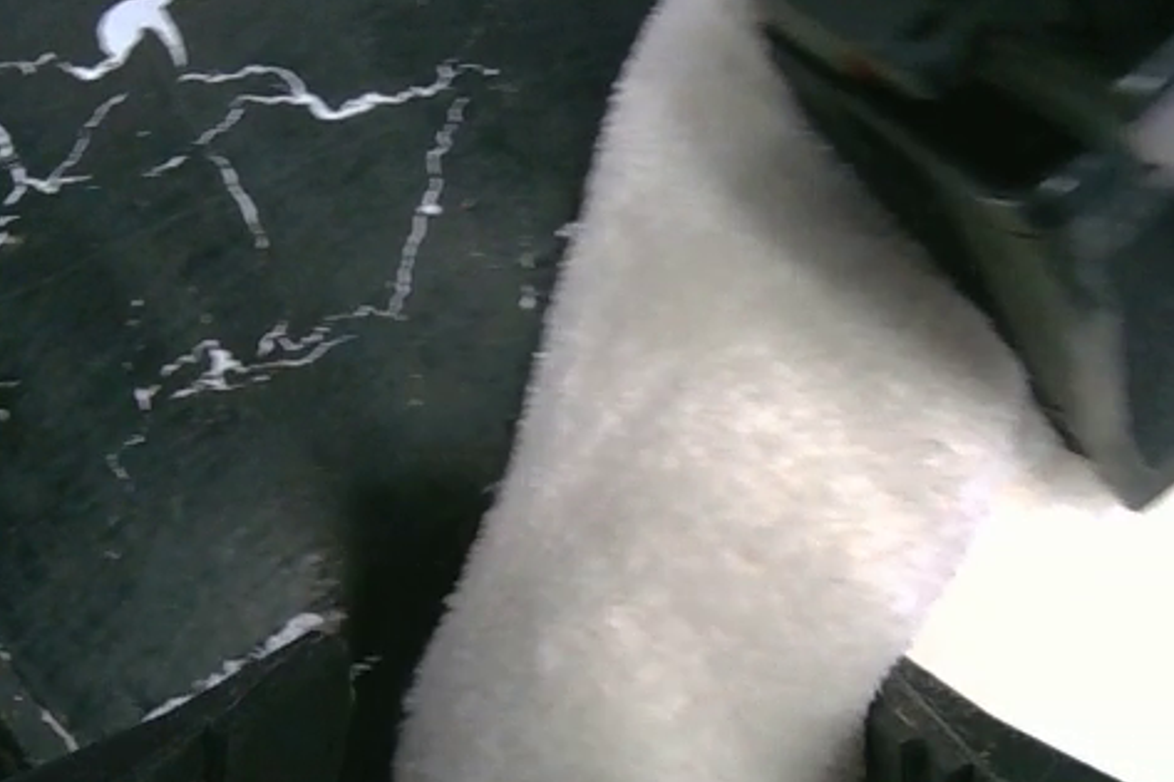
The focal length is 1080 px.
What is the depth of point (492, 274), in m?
0.17
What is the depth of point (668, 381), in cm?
14.2
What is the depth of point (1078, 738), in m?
0.17
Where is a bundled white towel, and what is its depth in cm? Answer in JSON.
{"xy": [780, 423], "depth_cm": 13.9}
